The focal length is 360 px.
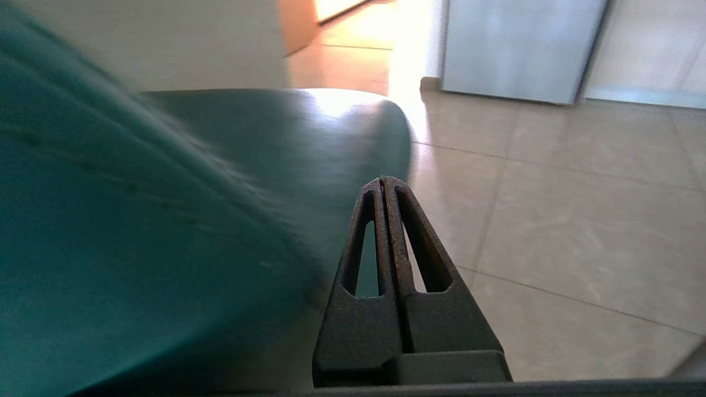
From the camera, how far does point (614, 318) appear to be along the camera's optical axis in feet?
2.696

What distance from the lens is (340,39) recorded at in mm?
2796

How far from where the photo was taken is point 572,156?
1.347 meters

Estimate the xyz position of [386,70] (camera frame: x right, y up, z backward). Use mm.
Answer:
(180, 815, -2216)

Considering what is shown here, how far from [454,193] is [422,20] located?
1009 millimetres

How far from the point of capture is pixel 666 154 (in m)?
1.309

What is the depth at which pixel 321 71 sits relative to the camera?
2.283 metres

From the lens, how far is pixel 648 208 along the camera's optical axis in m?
1.096

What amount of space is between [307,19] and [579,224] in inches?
93.97

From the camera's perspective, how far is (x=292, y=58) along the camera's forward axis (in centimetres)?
251.5

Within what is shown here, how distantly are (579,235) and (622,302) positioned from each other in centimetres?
23.2

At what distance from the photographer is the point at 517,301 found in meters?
0.877

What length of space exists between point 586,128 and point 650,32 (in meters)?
0.439

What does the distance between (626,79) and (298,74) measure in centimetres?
175.5

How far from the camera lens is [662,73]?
58.63 inches

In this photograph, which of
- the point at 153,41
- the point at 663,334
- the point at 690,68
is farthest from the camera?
the point at 690,68

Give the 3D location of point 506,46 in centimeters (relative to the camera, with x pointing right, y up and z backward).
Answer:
(67.7, 70.0, -160.3)

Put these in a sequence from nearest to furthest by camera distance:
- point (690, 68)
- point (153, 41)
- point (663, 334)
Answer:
point (153, 41) < point (663, 334) < point (690, 68)

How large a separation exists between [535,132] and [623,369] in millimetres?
1034

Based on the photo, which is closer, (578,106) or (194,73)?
(194,73)

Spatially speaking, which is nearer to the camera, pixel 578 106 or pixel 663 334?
pixel 663 334

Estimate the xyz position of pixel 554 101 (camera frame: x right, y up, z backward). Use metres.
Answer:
(0.928, 0.462, -1.654)

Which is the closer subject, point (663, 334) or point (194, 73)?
point (194, 73)
